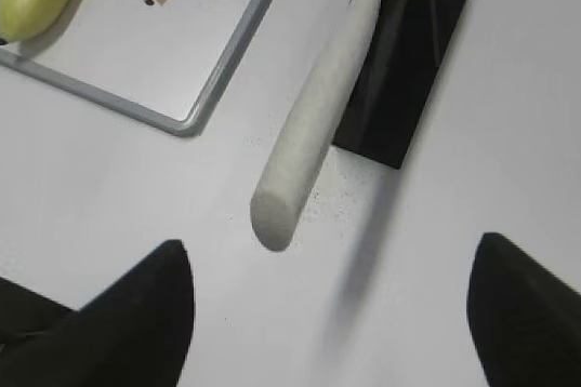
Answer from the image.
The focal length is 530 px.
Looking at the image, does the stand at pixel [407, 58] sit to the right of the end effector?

yep

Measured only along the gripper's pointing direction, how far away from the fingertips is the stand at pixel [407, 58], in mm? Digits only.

254

